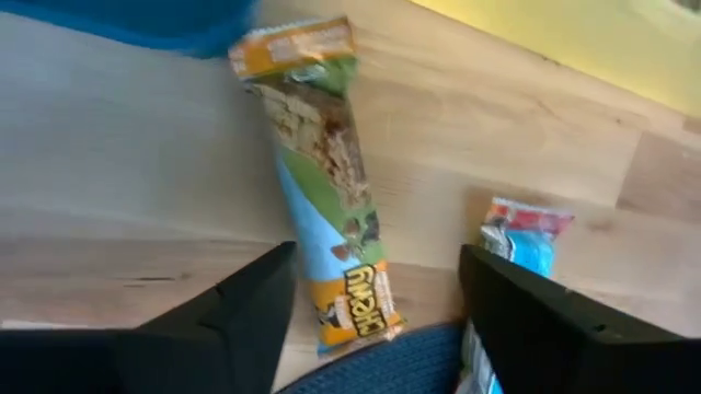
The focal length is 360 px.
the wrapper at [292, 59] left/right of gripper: left
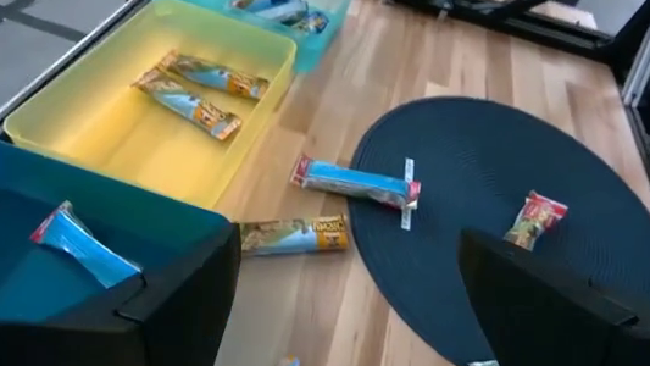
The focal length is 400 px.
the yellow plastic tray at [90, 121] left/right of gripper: left
